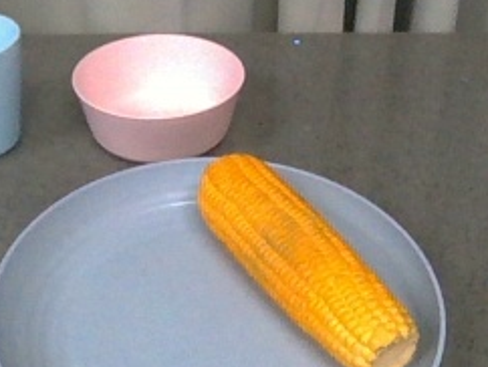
Quick check: the corn wider than 2 centimeters?
Options: No | Yes
-> Yes
What distance is the pink bowl from the camera at?
Options: 15.3 centimeters | 61.8 centimeters | 30.7 centimeters
-> 61.8 centimeters
How far is the plate from where the picture was taken?
Options: 87.4 centimeters | 40.5 centimeters
-> 40.5 centimeters
What's the camera's distance to the corn?
Options: 40.8 centimeters | 19.9 centimeters | 9.7 centimeters
-> 40.8 centimeters
